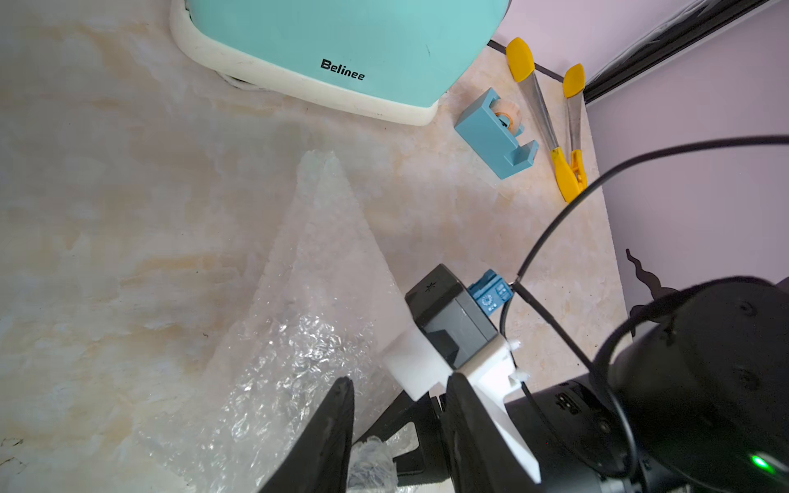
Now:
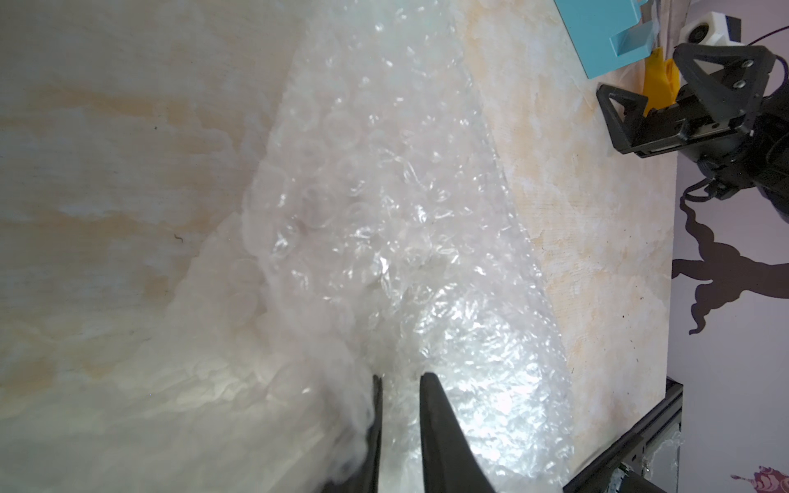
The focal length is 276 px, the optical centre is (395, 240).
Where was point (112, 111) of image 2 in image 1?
[175, 267]
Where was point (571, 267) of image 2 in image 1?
[510, 324]
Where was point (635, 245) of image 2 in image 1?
[577, 299]
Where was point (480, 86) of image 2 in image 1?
[407, 204]
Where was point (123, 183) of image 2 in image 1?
[178, 305]
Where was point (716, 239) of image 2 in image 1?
[662, 284]
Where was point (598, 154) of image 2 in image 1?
[521, 231]
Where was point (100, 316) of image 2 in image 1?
[158, 387]
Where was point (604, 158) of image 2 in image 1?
[528, 233]
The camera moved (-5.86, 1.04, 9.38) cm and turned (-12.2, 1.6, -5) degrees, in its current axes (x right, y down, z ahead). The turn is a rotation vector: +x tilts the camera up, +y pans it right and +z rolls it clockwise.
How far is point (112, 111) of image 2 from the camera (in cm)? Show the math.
Match in image 1: (175, 267)
Lens distortion: small, but non-square pixels can throw off triangulation
Depth ≈ 11.7 cm
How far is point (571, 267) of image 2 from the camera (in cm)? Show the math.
Match in image 1: (510, 324)
Lens distortion: small
With the camera's turn undone = (510, 324) rotated by (12.2, -1.6, 5) degrees = (491, 271)
Disparity in x = 491 - 571 = -80 px
Pixels from centre = 491 - 395 = 96 px
Depth = (focal length · move right - pixels from centre · move ahead) / disparity = (276 · (-5.86) - 96 · 9.38) / (-80) = (-1617.36 - 900.48) / (-80) = -2517.84 / (-80) = 31.5 cm
